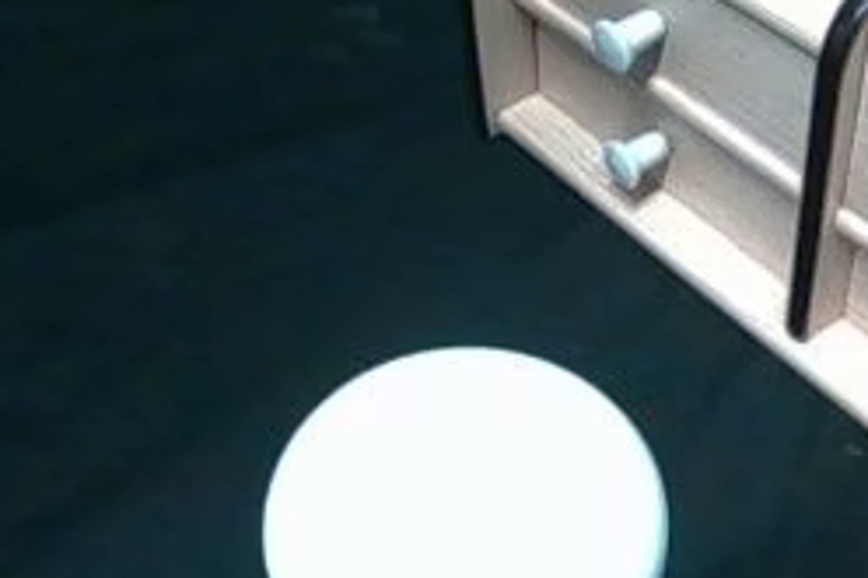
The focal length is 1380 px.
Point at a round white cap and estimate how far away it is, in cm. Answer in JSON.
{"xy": [467, 506], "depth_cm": 11.7}
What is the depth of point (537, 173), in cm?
36.4
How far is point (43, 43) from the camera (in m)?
0.43
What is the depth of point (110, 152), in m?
0.39
